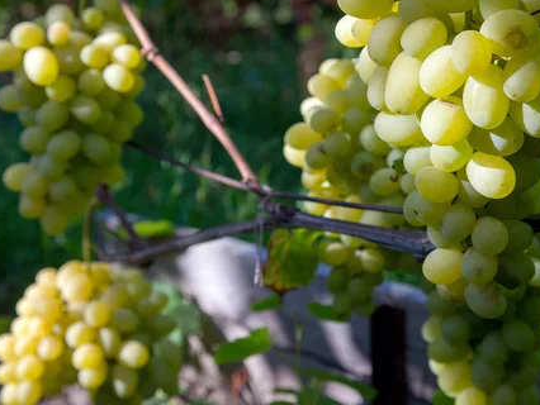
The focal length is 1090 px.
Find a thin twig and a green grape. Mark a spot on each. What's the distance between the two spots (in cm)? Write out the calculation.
Thin twig: at (121, 217), depth ~ 80.5 cm
Green grape: at (486, 98), depth ~ 49.2 cm
Offset in the image plane ~ 22.9 cm
Depth offset = 80.5 - 49.2 = 31.3 cm
Total distance = sqrt(offset in the image plane**2 + depth offset**2) = sqrt(22.9**2 + 31.3**2) = 38.8 cm
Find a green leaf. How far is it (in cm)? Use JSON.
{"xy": [341, 380], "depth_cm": 74.4}
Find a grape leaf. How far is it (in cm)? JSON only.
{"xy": [290, 260], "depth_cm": 67.8}
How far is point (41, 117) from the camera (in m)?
0.72
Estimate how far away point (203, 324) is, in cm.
99.7
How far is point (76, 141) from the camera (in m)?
0.72
